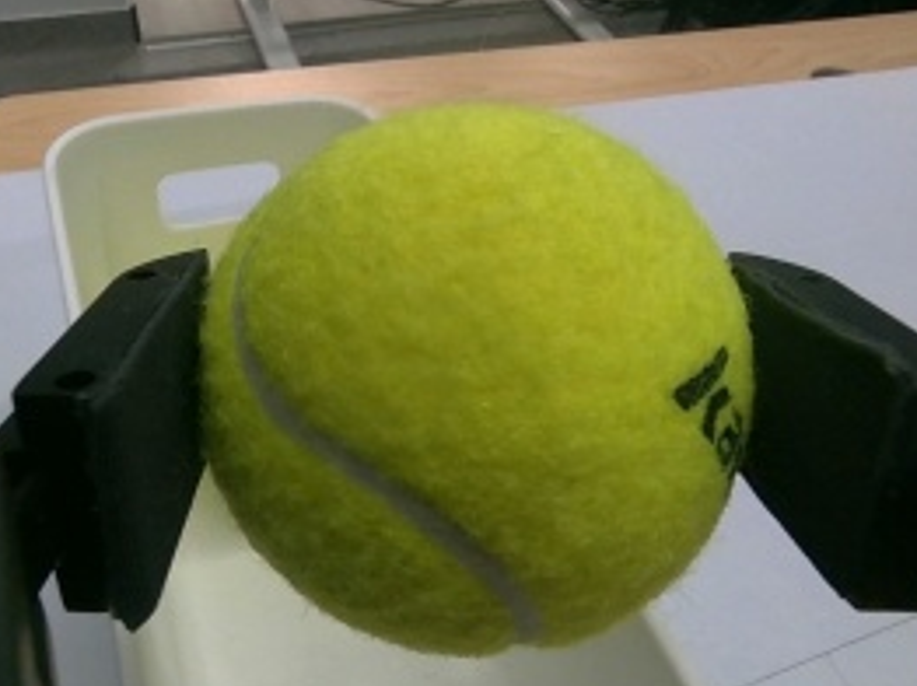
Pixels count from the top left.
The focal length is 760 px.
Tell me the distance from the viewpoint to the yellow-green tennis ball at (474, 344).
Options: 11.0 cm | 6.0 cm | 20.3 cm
6.0 cm

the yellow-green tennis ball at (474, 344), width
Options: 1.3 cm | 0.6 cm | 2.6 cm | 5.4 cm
5.4 cm

